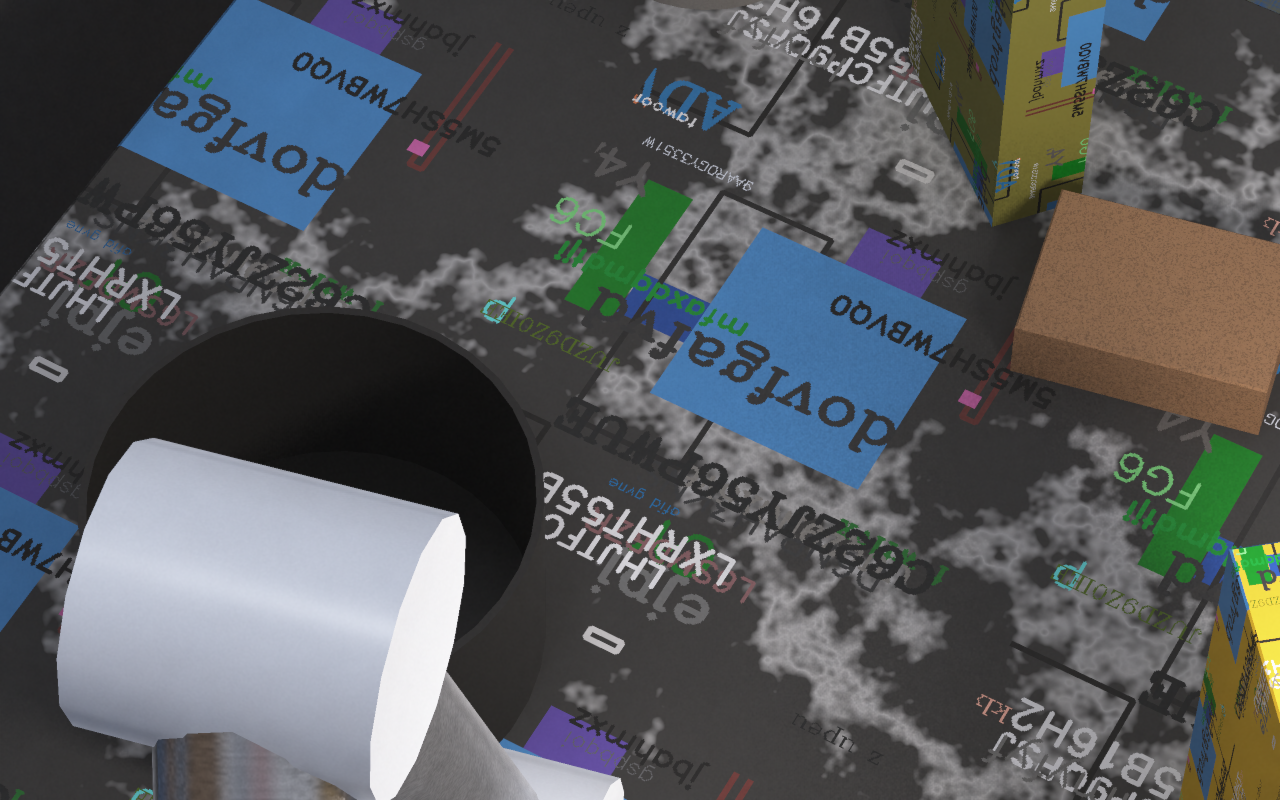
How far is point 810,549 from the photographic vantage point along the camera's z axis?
1.615m

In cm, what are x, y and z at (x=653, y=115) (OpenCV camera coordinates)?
(0.6, -11.8, 173.3)

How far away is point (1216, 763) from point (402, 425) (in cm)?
35.7

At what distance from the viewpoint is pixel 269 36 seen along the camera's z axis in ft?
5.772

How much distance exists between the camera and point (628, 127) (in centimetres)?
173.0

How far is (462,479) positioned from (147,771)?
169 mm

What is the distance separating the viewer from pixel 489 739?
1.190 meters

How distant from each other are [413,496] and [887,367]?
197 millimetres

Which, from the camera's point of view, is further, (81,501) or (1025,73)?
(1025,73)

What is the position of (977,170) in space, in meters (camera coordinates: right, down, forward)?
(0.137, -0.093, 1.695)

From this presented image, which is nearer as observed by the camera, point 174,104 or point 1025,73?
point 1025,73

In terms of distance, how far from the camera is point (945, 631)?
1.594 metres

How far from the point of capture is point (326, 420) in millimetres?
1620

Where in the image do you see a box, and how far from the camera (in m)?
(1153, 312), 1.637 m

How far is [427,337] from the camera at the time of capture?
1558 mm

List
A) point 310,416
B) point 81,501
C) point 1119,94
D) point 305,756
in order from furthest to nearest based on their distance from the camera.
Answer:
point 1119,94
point 310,416
point 81,501
point 305,756

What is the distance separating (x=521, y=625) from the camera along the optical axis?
1.524 meters

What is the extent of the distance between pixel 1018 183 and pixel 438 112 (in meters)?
0.245
